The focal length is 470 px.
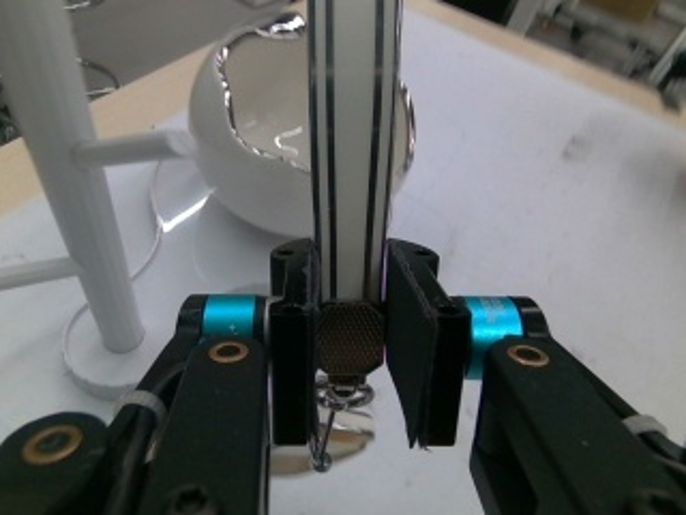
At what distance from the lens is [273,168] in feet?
0.716

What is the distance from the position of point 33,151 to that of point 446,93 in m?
0.437

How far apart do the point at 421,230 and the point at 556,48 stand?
2560 millimetres

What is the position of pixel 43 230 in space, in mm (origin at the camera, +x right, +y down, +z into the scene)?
(-183, -16, 267)

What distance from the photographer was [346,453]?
0.744ft

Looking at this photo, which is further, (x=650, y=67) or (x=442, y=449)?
(x=650, y=67)

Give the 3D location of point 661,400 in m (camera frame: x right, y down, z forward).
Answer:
(0.190, 0.086, 0.295)

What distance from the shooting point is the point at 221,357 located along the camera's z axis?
64 mm

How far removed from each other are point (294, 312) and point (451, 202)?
322mm

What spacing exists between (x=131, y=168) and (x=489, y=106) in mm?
363

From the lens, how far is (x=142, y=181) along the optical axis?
29.9 cm

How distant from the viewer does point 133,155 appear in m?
0.114

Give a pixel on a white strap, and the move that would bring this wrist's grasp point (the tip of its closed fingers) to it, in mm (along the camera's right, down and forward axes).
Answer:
(350,151), offset (1, -25, -30)

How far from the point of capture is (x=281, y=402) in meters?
0.073

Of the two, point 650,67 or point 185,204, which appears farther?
point 650,67

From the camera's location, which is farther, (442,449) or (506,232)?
(506,232)

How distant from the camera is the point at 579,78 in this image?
612 millimetres

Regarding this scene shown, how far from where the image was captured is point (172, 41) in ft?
5.302
